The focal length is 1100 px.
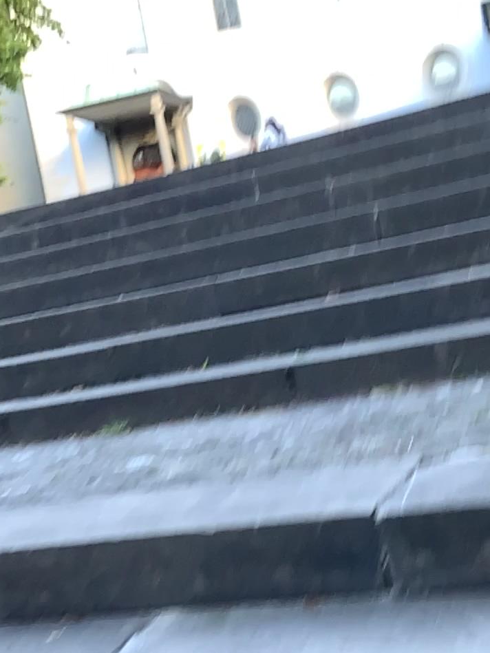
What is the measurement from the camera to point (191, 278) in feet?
14.9

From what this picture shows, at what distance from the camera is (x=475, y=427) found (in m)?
2.62

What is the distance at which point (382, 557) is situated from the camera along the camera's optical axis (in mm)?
1766

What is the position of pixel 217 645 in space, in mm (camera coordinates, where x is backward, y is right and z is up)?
(-1778, -45, -517)

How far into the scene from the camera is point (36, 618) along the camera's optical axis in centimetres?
204

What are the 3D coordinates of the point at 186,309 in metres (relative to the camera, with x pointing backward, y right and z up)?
(-4.31, -0.23, 0.07)

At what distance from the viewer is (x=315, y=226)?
4.64 metres

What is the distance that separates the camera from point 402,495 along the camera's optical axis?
6.12 feet

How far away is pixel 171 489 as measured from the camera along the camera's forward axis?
246 centimetres

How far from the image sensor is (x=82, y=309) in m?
4.66

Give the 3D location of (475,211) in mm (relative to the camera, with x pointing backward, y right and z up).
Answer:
(-4193, 872, 436)

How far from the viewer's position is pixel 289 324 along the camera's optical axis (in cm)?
383
